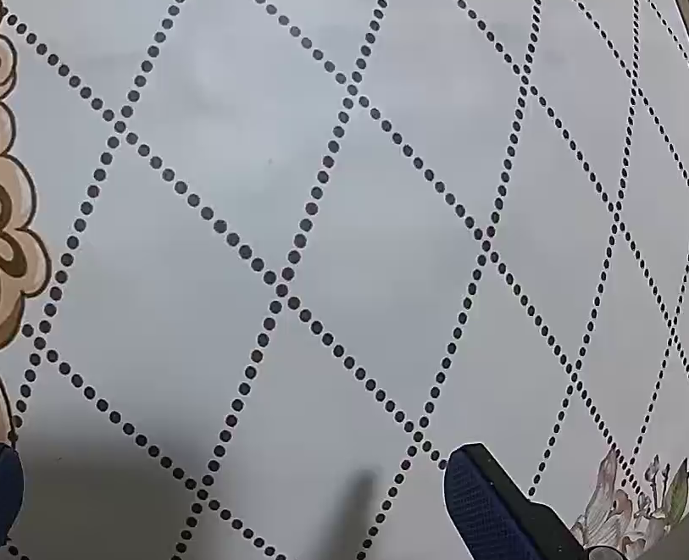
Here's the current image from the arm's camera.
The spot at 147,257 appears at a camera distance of 13.2 cm.
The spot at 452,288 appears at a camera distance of 16.2 cm.
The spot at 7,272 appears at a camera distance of 11.9 cm.
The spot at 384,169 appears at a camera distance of 15.4 cm.
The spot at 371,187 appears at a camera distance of 15.2 cm.
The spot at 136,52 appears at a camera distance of 12.9 cm.
